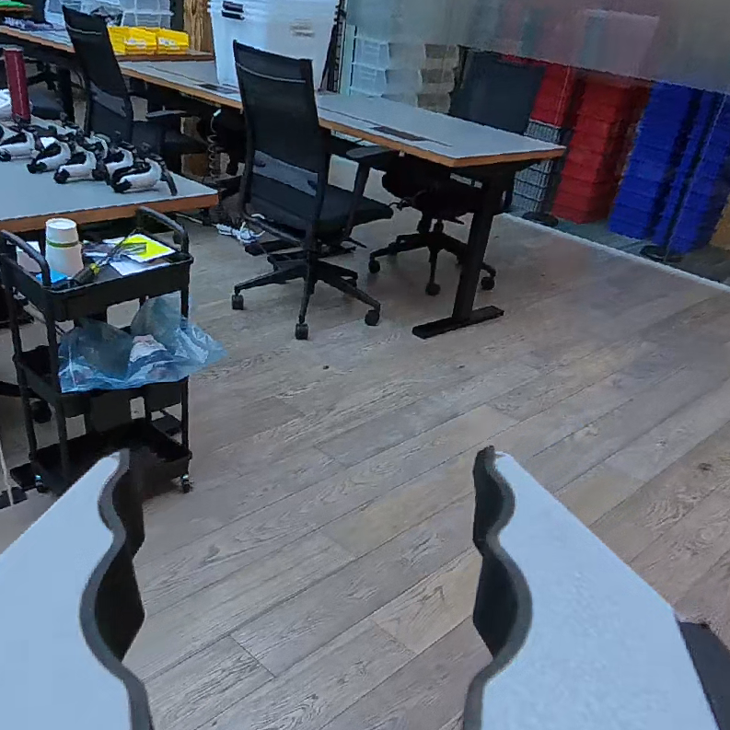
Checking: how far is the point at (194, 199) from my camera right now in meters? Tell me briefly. I'd say 2.08 m.
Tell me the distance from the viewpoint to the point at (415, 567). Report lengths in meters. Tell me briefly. 1.94 m.
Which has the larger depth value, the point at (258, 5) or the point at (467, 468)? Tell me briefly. It would be the point at (258, 5).
